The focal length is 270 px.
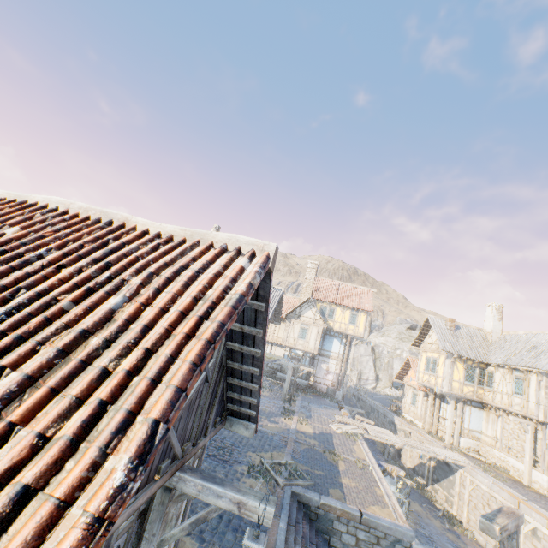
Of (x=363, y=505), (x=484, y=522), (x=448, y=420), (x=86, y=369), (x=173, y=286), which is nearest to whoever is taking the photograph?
(x=86, y=369)

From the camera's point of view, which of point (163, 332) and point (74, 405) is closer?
point (74, 405)

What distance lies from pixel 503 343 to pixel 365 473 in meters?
17.8

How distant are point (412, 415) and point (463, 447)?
6.87 meters

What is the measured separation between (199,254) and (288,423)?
1651 cm

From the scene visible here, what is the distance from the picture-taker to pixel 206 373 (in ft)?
12.8

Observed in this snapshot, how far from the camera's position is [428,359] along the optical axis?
80.1 ft

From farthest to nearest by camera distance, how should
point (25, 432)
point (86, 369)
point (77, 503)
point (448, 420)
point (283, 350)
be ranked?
point (283, 350) → point (448, 420) → point (86, 369) → point (25, 432) → point (77, 503)

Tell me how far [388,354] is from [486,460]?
145ft

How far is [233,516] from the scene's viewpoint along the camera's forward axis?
7457 mm

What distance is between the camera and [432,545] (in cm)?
1412

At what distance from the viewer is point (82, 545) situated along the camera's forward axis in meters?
1.11

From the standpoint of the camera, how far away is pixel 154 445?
1.48 metres

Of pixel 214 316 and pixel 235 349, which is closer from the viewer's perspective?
pixel 214 316

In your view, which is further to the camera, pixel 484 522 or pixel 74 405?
pixel 484 522

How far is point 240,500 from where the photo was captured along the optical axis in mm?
3369

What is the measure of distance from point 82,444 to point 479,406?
28528 millimetres

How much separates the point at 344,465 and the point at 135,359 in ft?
47.4

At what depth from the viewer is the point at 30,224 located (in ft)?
11.3

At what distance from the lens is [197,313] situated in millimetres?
2314

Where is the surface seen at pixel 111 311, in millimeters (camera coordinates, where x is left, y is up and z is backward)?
(1346, -309, -2273)

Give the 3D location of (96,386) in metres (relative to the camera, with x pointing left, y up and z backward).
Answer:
(1.13, -0.71, -1.74)

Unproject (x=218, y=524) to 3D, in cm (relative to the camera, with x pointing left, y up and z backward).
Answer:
(142, -643, -704)
